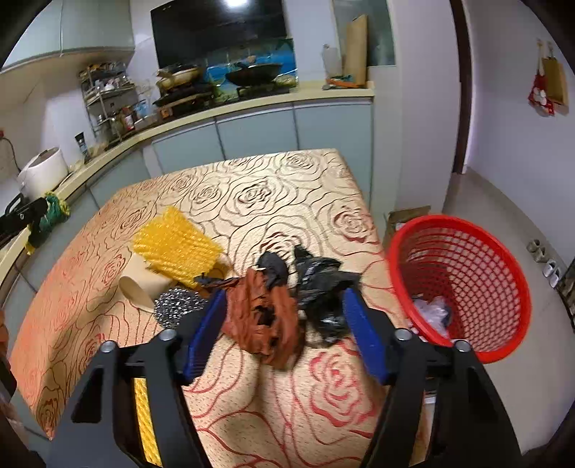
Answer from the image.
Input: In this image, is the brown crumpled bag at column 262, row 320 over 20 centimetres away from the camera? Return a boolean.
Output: false
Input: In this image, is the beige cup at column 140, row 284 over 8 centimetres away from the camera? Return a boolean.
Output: true
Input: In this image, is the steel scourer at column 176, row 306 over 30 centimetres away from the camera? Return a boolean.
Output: false
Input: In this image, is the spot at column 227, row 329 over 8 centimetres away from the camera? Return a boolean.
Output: true
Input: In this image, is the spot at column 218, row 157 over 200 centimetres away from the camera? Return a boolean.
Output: false
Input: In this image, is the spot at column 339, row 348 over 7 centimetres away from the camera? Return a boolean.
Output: true
